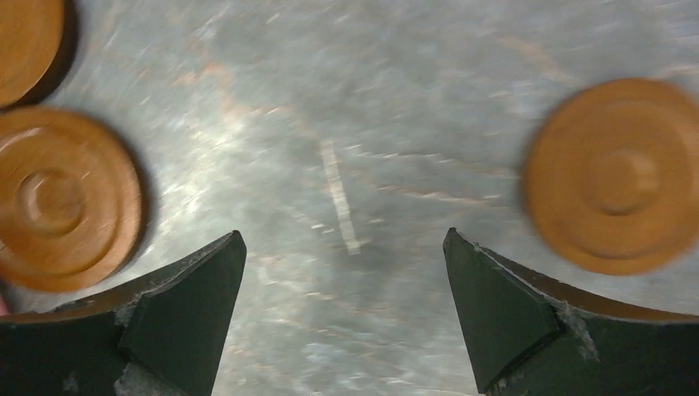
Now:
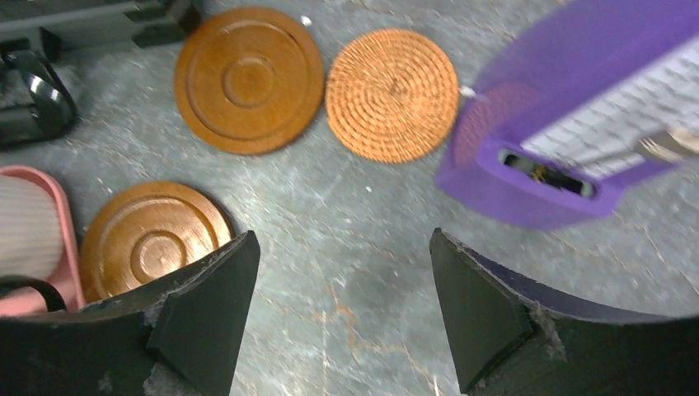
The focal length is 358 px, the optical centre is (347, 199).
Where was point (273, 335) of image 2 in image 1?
[131, 105]
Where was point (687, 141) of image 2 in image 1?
out of view
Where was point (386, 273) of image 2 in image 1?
[259, 18]
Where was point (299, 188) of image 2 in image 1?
out of view
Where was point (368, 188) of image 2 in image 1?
out of view
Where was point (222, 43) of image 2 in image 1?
out of view
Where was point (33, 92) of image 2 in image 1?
out of view
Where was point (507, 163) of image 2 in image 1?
out of view
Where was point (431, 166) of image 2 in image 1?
out of view
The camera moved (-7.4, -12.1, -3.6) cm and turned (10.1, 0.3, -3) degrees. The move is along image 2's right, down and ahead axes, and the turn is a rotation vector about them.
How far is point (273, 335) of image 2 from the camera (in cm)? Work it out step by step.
In image 1: (131, 105)
Lens distortion: small
With the camera's turn undone = (131, 105) rotated by (-10.1, -0.3, 3) degrees = (139, 159)
Parallax in y = 159 - 335 = -176 px
Pixels from centre = 159 - 199 = -40 px
Depth = (focal length * move down - pixels from centre * move ahead) / parallax = (358 * (-12.1) - (-40) * (-3.6)) / (-176) = (-4331.8 - 144) / (-176) = -4475.8 / (-176) = 25.4 cm
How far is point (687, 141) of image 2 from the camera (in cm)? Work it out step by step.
In image 1: out of view, so can't triangulate
Depth ≈ 10.8 cm
